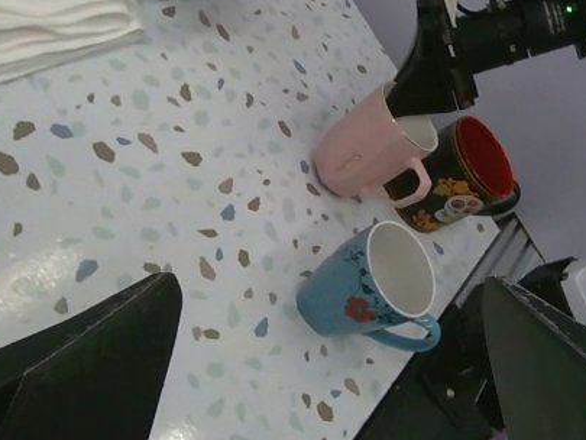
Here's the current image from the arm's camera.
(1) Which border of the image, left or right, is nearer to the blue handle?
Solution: right
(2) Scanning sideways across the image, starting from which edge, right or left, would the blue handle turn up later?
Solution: left
